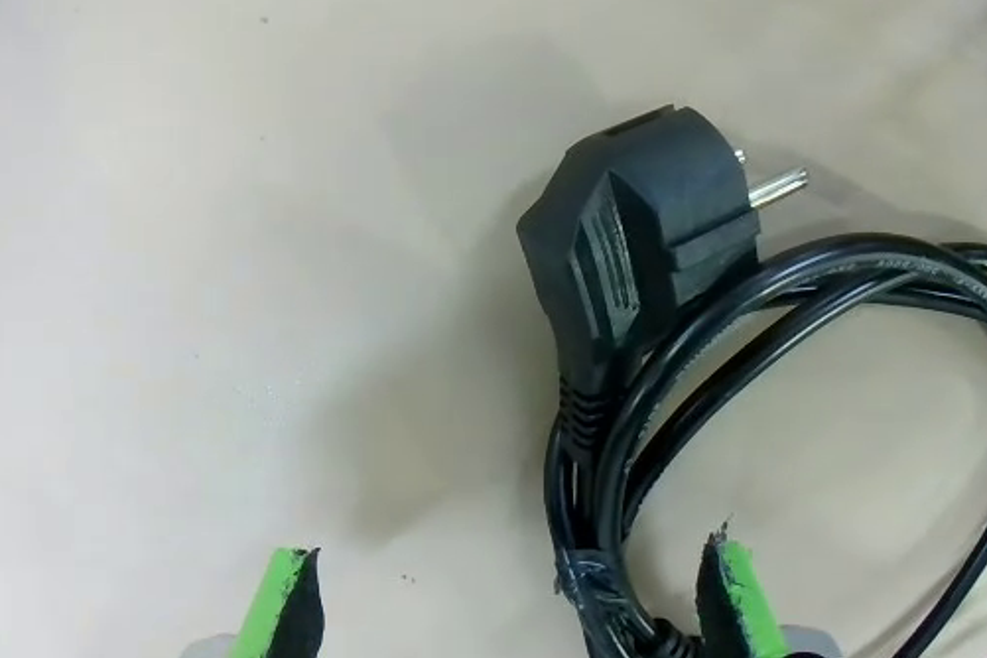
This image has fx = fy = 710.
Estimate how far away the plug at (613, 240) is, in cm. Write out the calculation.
Real size ≈ 3.2 cm
Edge pixels: (549, 182), (685, 306)
Size in pixels = sqrt((685 - 549)^2 + (306 - 182)^2) = 184 px
Depth = focal length * real size / size in pixels = 710 * 3.2 / 184 = 12.3 cm
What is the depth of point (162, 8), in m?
0.13
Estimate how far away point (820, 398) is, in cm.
16.2
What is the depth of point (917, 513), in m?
0.17
